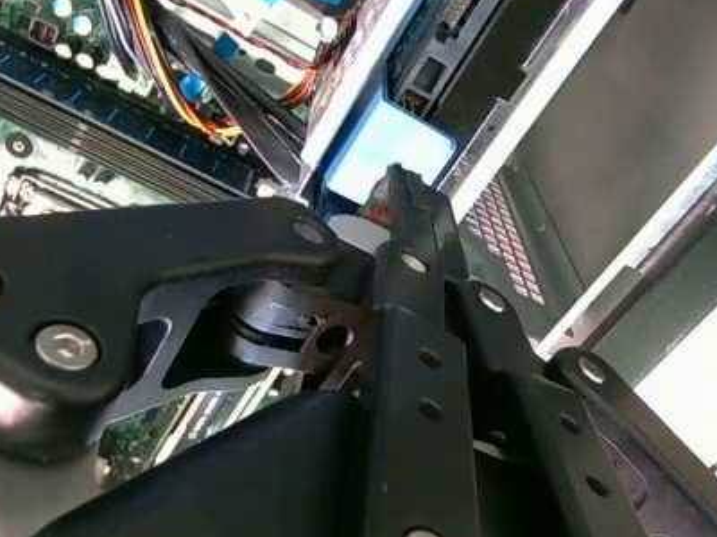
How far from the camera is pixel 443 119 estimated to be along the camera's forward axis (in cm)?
17.1

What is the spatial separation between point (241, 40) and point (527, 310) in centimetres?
14.2

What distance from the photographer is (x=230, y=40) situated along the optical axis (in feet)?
0.844

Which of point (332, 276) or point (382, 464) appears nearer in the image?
point (382, 464)

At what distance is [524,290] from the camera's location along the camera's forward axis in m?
0.222

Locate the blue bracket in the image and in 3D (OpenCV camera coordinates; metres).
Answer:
(386, 160), at (0.007, -0.026, 0.173)

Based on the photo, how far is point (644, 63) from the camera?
250 mm

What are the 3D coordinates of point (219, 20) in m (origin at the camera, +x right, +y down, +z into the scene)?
(-0.050, -0.089, 0.252)

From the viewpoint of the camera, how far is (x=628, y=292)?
177 mm

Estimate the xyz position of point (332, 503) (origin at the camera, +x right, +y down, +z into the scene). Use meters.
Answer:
(-0.003, 0.025, 0.076)

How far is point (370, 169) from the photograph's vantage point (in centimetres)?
17.5

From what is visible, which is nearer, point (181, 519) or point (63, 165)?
point (181, 519)

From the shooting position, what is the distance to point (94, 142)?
310 millimetres

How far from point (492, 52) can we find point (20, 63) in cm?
21.1

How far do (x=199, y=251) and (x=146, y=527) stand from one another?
0.142 feet

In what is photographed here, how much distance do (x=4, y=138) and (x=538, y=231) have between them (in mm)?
237

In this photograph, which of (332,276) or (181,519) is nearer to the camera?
(181,519)

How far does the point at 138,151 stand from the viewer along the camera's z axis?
0.999 ft
